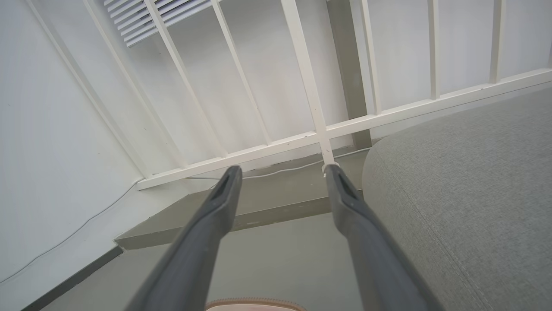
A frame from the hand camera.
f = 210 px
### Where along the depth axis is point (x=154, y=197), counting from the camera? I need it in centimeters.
99.5 centimeters.

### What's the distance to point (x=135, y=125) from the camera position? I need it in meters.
0.893 meters.

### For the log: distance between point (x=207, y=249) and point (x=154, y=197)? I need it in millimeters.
1094 millimeters.

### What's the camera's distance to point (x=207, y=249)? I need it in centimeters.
6.9 centimeters.

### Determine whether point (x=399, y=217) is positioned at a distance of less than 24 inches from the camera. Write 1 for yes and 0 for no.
1

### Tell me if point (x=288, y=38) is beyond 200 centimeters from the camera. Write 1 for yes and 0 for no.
0

